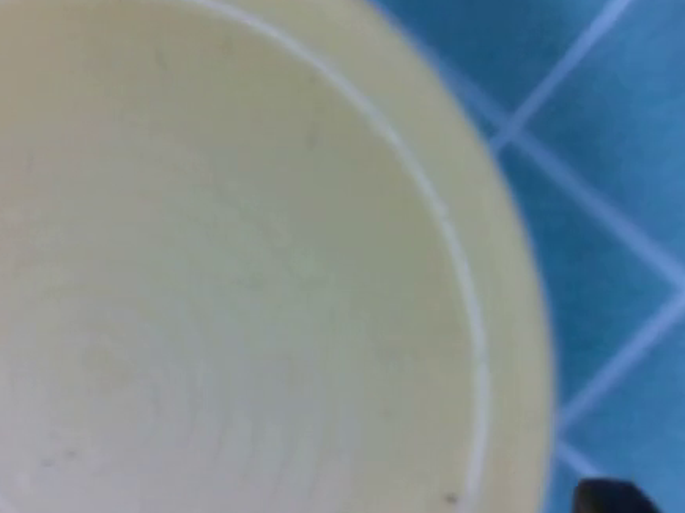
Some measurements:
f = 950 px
depth of the surface at (x=433, y=384)
Roughly is fine. Write numbers in words.

One hundred ninety-eight millimetres

I want to know how far the surface at (x=555, y=206) is from the yellow plate located at (x=150, y=306). Roughly is fine. Write numbers in words.

Ninety millimetres

For this image, determine the depth of the surface at (x=555, y=206). Roughly is fine. Write numbers in words.

One hundred ninety-eight millimetres

From the camera, how far is the yellow plate located at (x=150, y=306)? Roughly is fine. Write numbers in words.

Two hundred eleven millimetres

Camera distance of the surface at (x=30, y=439)? Roughly is fine. Write numbers in words.

Two hundred fourteen millimetres

